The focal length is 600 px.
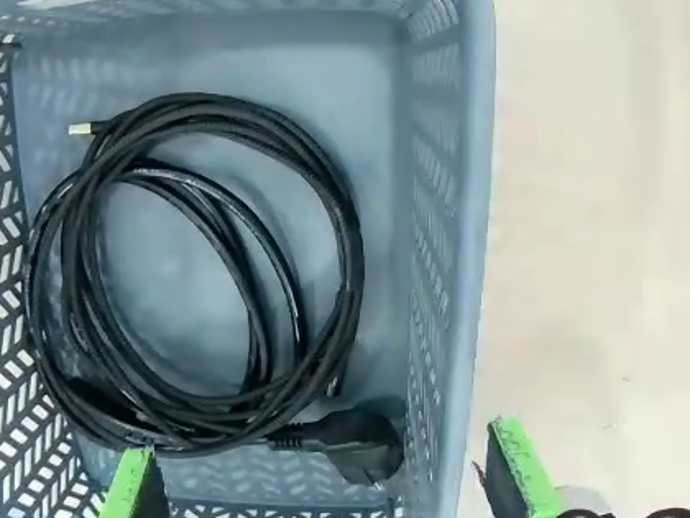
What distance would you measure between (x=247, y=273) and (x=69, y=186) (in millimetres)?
99

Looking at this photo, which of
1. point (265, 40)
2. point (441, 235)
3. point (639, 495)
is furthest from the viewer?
point (639, 495)

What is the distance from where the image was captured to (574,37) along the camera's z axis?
0.250 meters

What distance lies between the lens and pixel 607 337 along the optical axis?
30.4 centimetres

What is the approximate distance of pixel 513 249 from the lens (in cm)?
28.8

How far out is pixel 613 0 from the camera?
243mm

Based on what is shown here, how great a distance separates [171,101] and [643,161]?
0.755 ft

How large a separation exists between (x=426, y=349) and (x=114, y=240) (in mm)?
169

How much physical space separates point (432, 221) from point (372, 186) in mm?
77

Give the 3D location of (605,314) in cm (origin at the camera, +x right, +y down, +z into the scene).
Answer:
(14.1, 3.0, 29.9)

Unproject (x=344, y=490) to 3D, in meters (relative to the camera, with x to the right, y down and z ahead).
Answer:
(0.000, 0.138, 0.337)

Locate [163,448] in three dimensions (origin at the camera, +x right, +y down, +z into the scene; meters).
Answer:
(-0.099, 0.104, 0.305)

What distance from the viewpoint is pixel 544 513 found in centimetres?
9.6

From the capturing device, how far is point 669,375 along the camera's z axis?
0.312 meters

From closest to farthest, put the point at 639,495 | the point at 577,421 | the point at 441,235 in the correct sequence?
the point at 441,235 < the point at 577,421 < the point at 639,495

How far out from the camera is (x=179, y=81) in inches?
10.23

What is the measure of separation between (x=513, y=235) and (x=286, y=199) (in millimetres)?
112

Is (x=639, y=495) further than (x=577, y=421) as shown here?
Yes

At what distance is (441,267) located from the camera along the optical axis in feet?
0.609

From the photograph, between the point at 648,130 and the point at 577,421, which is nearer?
the point at 648,130

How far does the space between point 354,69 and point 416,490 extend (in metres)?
0.190

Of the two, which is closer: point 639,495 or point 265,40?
point 265,40

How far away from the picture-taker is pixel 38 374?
0.292 m
